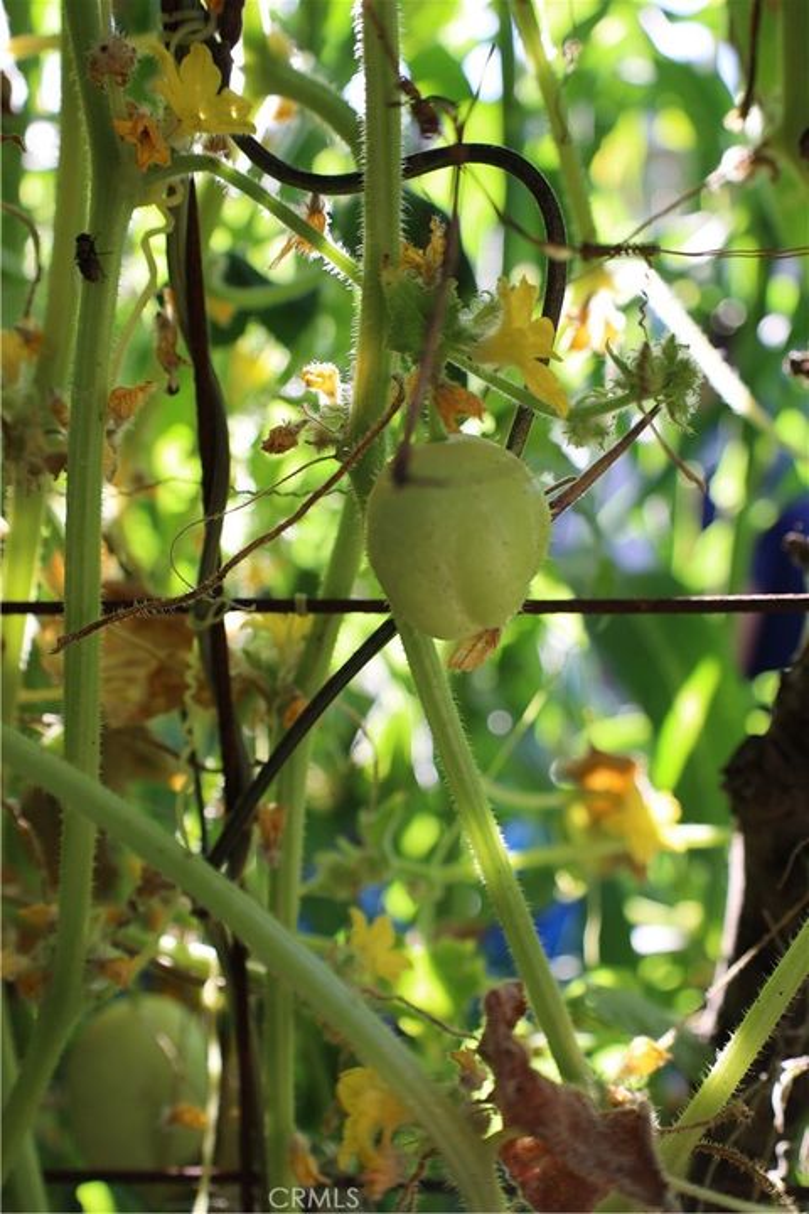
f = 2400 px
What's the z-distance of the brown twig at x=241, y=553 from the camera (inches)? Roughly 26.8 inches.
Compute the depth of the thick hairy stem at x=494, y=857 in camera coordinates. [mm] Roughly 682 millimeters.
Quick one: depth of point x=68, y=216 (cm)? Roughly 82.8 centimeters.
